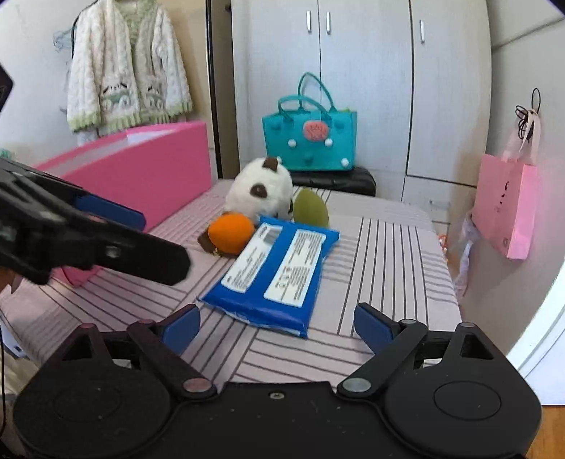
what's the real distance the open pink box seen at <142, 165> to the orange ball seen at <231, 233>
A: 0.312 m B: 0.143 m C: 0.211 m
B

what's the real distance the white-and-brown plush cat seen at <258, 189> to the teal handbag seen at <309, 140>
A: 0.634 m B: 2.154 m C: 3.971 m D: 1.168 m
A

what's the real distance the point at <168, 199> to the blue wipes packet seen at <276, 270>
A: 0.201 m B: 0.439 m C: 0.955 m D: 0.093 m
A

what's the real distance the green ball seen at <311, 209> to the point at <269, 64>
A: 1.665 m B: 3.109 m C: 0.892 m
C

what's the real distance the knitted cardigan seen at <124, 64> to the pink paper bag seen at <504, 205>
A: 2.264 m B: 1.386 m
B

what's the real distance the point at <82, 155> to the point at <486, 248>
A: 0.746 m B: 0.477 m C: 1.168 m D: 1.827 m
C

